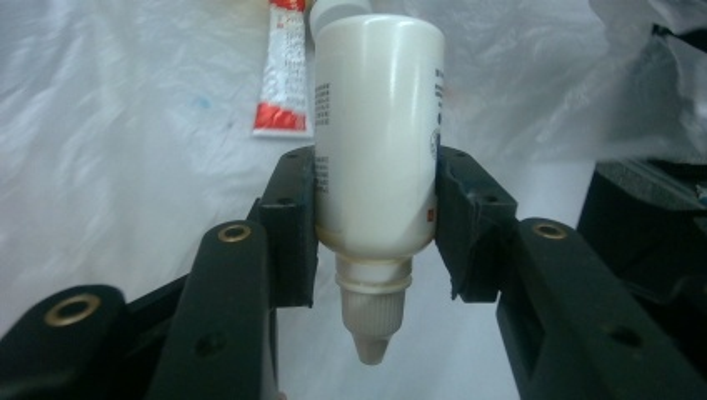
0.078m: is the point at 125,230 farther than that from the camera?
yes
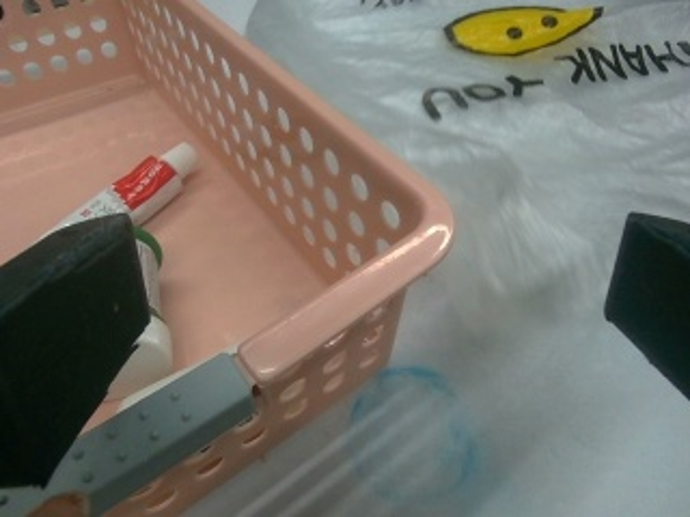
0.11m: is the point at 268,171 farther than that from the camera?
yes
